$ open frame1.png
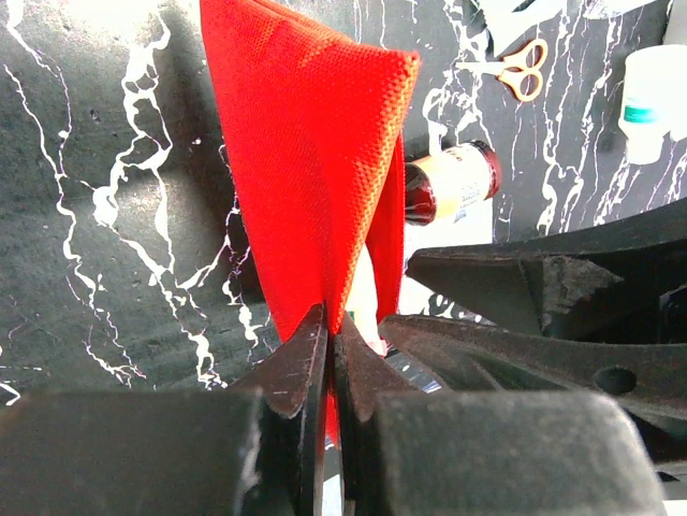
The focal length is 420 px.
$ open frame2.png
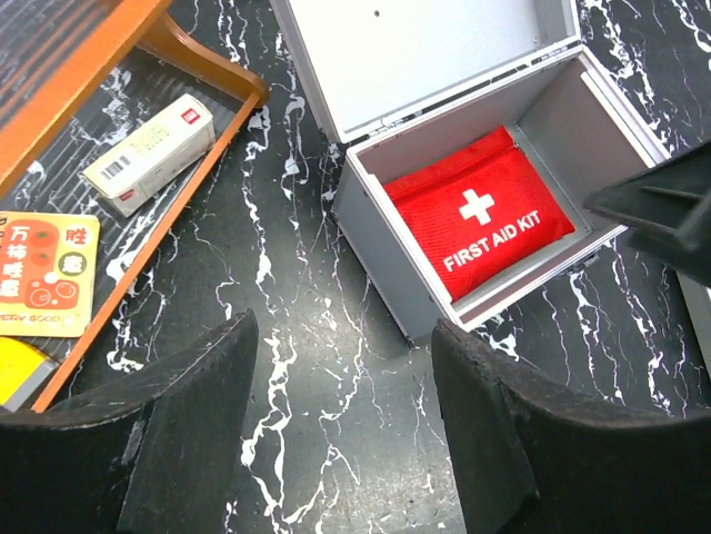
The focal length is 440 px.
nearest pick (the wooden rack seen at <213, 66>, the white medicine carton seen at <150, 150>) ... white medicine carton
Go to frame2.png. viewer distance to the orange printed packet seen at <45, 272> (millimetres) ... 362
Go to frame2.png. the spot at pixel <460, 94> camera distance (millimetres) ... 352
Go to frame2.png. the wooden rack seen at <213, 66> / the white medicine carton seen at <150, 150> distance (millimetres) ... 120
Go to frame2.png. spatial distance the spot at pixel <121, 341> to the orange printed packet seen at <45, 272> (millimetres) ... 84
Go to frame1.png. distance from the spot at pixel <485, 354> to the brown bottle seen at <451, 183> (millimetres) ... 160
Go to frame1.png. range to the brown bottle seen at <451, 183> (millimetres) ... 272
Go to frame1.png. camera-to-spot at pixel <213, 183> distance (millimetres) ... 236
